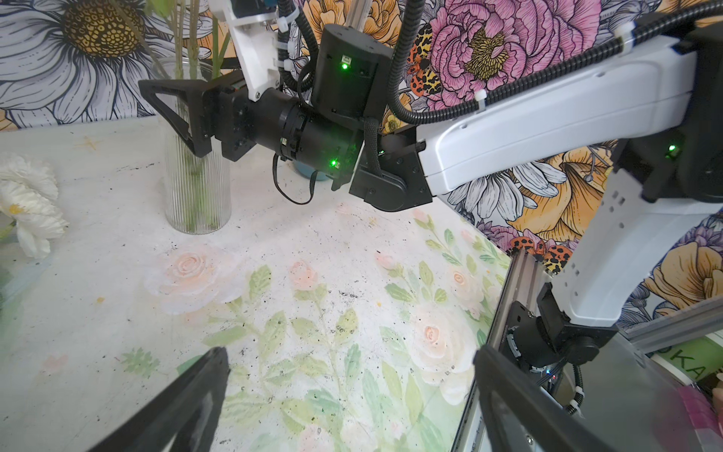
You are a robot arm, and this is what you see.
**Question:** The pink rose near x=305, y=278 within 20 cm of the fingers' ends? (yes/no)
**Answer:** no

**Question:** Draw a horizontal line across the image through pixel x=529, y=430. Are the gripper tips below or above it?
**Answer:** above

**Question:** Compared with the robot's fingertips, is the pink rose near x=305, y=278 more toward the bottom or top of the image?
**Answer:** top

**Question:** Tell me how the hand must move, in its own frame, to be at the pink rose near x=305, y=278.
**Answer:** 6.9 cm to the left, 16.5 cm down, 24.9 cm forward

